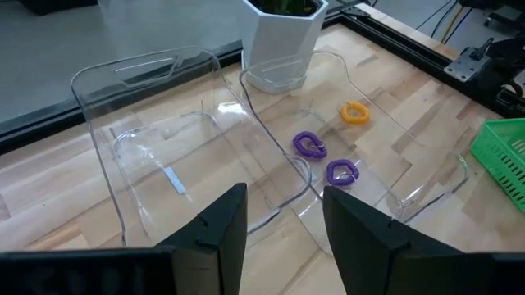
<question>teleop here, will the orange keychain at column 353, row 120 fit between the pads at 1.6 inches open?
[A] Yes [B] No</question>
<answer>[B]</answer>
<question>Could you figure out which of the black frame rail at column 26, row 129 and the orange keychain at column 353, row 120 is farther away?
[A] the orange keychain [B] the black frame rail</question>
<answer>[A]</answer>
